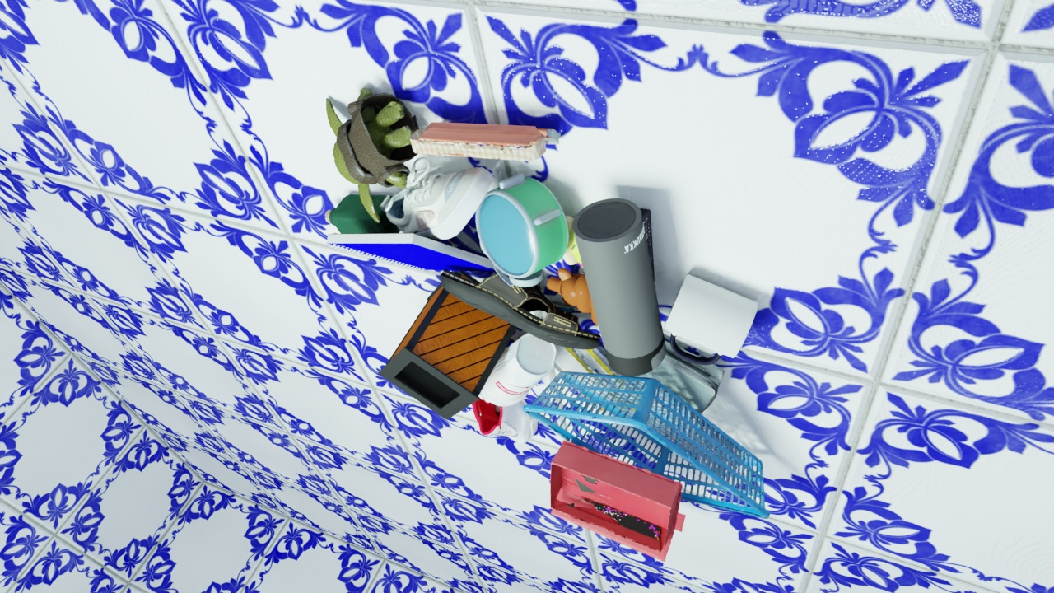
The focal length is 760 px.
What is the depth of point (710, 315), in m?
0.951
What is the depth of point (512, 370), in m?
1.226
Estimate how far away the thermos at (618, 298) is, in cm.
96.3
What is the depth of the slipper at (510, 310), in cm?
114.1
